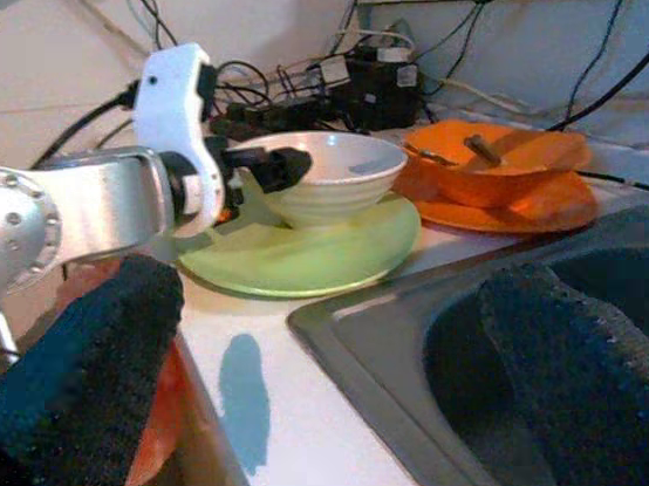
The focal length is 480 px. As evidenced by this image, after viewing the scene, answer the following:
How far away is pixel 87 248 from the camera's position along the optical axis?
0.742 ft

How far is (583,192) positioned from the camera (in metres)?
0.482

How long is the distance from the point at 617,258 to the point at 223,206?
0.343 meters

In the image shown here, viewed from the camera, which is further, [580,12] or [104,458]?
[580,12]

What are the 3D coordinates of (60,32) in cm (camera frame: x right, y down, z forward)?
(-40.5, -32.3, 69.6)

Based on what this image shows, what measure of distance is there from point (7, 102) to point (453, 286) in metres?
0.723

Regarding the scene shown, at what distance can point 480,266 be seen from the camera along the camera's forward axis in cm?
38.5

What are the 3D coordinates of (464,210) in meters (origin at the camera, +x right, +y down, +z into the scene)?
(0.138, -0.033, 0.474)

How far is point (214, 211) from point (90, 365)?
0.768ft

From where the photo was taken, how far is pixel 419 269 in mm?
379

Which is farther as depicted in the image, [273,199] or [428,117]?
[428,117]

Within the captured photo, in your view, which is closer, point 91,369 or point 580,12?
point 91,369

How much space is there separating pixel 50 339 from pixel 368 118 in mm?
751

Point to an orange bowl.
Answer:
[496,153]

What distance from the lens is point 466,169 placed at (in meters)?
0.431

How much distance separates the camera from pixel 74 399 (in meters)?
0.062

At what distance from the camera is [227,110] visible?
2.508ft

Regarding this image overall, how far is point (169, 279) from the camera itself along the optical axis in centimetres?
9.5
